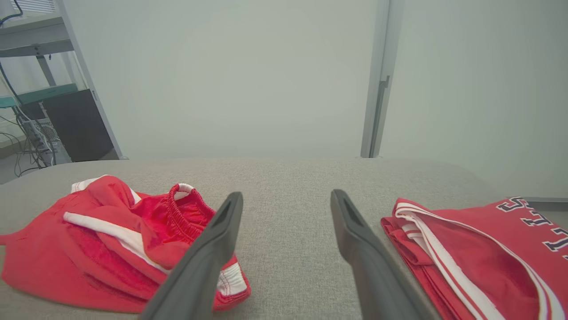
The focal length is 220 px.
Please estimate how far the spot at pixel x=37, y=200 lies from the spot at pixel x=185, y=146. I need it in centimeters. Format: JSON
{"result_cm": 51.2}

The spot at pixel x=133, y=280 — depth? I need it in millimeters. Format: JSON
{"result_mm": 205}

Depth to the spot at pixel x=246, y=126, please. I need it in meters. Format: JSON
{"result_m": 0.781}

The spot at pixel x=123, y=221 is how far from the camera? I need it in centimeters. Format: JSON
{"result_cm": 23.8}

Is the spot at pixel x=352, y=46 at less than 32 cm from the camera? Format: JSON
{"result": false}

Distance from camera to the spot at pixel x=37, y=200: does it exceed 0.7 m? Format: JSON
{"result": false}

